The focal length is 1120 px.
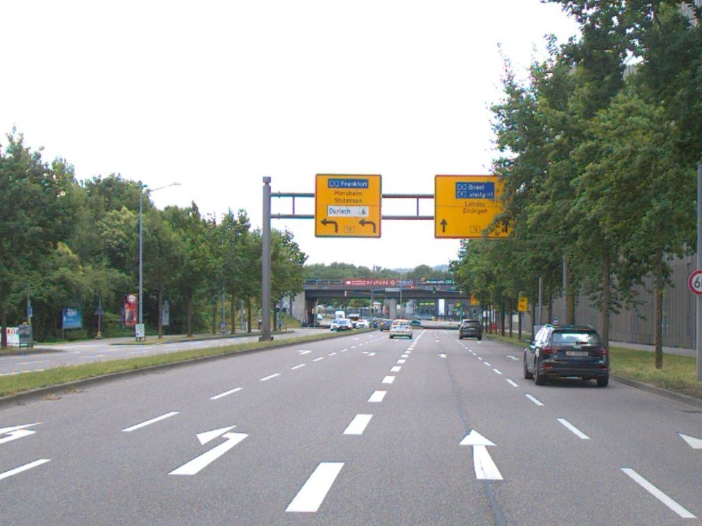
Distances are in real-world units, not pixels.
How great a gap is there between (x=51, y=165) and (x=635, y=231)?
3133cm

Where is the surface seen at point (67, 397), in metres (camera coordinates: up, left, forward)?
(-2.28, 5.01, 20.34)

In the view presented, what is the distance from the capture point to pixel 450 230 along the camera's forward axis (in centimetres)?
5462

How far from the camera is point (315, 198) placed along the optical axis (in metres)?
55.1

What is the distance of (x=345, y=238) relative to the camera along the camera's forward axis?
54971mm

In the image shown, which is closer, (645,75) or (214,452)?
(214,452)

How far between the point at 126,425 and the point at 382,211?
42166mm

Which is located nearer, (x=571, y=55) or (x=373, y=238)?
(x=571, y=55)

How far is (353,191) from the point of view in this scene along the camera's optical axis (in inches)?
2166

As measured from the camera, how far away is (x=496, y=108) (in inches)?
1979

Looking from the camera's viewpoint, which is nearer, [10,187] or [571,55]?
[571,55]

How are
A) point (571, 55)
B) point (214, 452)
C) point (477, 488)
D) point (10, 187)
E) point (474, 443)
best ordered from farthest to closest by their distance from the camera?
1. point (10, 187)
2. point (571, 55)
3. point (474, 443)
4. point (214, 452)
5. point (477, 488)

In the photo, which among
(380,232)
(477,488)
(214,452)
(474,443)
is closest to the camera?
(477,488)

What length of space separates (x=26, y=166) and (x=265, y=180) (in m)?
10.9

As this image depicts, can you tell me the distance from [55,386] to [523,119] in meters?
32.0

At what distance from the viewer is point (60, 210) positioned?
5308 cm

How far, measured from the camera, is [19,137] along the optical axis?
53.3 metres

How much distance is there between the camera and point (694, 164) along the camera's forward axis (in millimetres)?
24463

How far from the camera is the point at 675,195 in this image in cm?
2989

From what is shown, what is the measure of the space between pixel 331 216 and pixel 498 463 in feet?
143

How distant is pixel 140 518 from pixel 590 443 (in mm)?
7032

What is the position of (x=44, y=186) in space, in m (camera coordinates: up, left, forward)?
(3.35, 14.20, 53.94)

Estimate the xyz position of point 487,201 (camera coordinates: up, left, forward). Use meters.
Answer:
(2.86, -6.64, 54.56)
